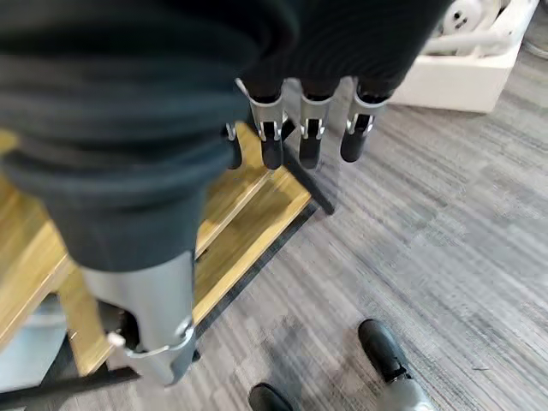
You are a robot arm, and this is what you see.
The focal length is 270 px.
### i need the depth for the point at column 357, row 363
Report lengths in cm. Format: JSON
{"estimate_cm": 56.2}

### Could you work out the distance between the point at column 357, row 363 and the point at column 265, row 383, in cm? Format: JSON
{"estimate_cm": 21.3}

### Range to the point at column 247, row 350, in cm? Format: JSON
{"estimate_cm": 65.9}

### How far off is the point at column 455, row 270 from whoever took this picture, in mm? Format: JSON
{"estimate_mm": 541}

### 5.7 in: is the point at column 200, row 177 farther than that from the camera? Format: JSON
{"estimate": false}

